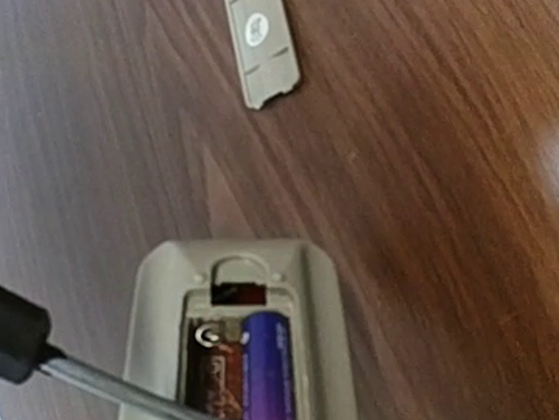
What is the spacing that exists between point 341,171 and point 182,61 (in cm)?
9.1

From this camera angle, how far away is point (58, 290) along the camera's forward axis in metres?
0.30

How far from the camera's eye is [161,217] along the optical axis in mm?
215

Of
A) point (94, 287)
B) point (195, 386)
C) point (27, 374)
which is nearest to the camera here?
point (27, 374)

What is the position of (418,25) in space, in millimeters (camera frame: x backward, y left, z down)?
(-129, -37, -49)

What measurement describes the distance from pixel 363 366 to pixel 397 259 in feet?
0.11

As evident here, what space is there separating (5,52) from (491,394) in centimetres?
42.3

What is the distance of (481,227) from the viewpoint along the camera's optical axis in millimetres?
119

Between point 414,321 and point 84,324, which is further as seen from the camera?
point 84,324

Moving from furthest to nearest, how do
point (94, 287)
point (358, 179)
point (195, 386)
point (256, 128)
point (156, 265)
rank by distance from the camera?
point (94, 287) → point (256, 128) → point (358, 179) → point (156, 265) → point (195, 386)

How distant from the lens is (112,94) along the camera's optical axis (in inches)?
9.56

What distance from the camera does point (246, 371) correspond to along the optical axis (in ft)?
0.33

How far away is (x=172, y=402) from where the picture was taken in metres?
0.09

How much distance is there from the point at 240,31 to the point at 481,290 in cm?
11.5

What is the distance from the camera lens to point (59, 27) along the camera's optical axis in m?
0.29

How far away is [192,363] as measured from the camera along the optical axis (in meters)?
0.10

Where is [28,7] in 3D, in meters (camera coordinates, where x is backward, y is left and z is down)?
(-0.341, 0.182, -0.156)

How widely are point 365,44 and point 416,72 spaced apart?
0.02m

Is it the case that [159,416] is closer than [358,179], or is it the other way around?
[159,416]

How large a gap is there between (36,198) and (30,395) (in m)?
0.17

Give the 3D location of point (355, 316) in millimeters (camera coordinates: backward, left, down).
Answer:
(-146, -22, 30)

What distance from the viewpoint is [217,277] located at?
0.12 m
